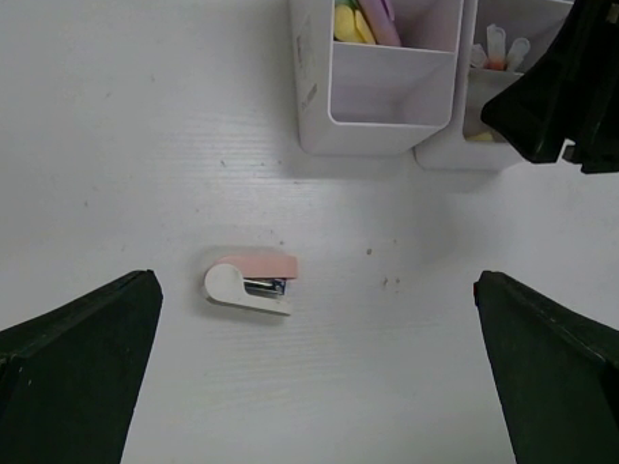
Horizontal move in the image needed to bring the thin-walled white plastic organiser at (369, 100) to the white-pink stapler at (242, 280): left.
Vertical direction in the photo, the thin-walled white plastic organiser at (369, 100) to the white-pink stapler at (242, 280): down.
